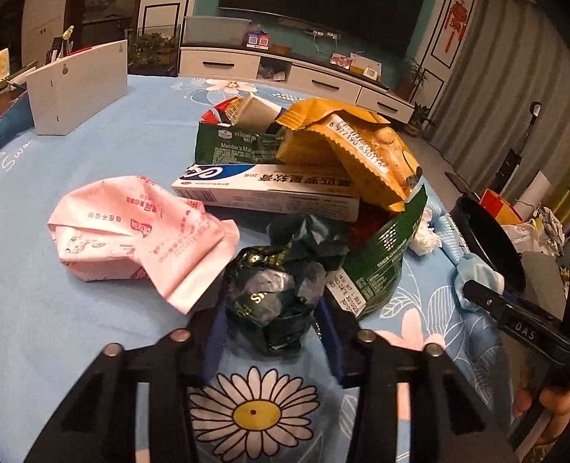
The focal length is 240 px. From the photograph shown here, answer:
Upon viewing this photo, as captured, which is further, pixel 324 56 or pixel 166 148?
pixel 324 56

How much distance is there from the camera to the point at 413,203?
157mm

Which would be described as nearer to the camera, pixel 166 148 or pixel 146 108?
pixel 166 148

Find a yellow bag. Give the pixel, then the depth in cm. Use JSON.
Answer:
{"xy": [351, 148], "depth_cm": 10.2}

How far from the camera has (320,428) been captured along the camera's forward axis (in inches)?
3.93

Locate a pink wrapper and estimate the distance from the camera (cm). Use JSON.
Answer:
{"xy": [137, 232], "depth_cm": 10.1}

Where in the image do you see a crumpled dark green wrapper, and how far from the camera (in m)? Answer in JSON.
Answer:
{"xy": [278, 290], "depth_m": 0.103}

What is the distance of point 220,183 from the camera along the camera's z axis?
15.7cm

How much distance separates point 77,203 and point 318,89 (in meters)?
1.911

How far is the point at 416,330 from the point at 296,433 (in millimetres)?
123

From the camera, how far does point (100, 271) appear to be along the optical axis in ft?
0.363

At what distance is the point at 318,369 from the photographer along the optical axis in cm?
12.6

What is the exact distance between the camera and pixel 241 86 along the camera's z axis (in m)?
0.425

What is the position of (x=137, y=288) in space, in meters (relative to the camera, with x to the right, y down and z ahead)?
(-0.095, 0.037, 0.127)

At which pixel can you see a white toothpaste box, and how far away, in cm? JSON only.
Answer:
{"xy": [267, 190], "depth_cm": 14.4}

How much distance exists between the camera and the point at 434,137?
213.8 cm

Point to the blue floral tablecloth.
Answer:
(53, 312)

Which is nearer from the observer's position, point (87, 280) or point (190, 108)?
point (87, 280)

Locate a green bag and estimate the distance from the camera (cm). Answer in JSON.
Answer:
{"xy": [381, 263], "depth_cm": 14.1}

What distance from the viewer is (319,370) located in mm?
125

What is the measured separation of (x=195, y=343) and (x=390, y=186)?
0.099 m

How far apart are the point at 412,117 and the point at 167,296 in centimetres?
268.9

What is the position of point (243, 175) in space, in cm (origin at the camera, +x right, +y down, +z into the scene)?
(-2.9, -4.0, 16.3)
